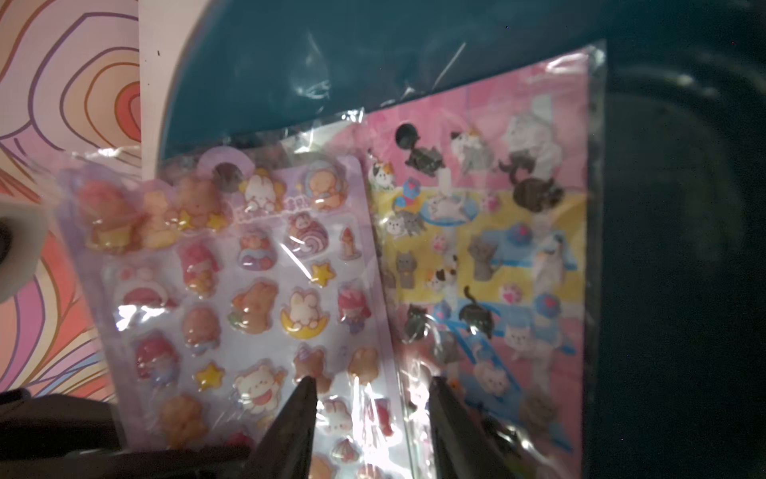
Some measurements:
> How much must you move, and which ways, to put your fingers on the stickers at (269, 269)? Measure in centimeters.
left: 4.1; up: 3.0; forward: 2.8
